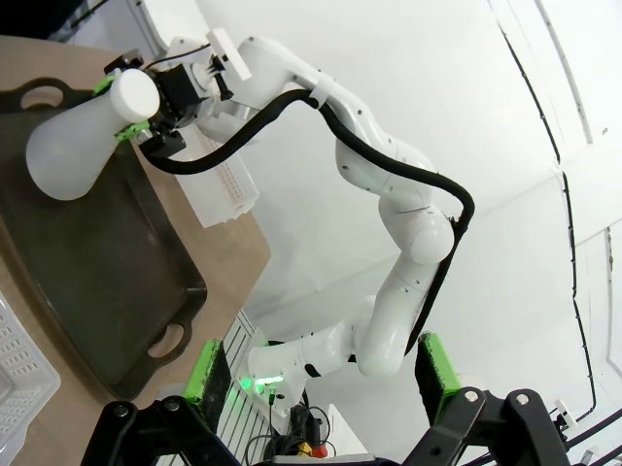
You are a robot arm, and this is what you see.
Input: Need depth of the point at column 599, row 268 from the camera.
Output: 1.58 m
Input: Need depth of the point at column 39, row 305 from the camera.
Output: 0.28 m
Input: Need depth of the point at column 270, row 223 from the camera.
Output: 1.62 m
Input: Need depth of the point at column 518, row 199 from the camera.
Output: 1.51 m
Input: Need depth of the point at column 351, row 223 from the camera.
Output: 1.60 m
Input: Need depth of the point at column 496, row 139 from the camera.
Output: 1.42 m
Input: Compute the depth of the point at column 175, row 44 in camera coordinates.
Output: 0.41 m
